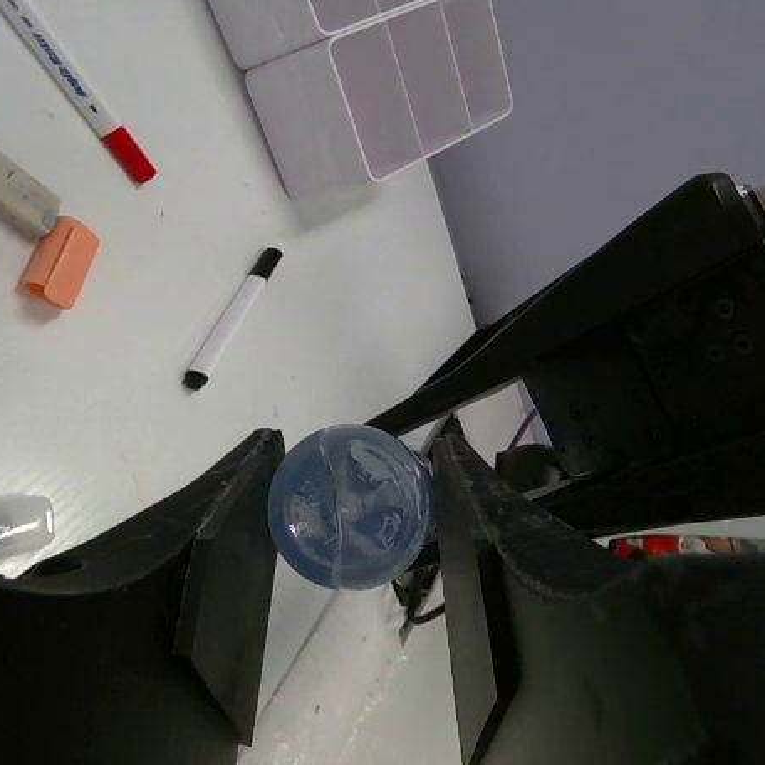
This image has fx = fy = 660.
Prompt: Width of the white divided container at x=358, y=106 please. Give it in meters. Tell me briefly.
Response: Somewhere near 0.092 metres.

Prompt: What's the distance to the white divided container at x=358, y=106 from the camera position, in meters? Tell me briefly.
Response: Approximately 0.454 metres.

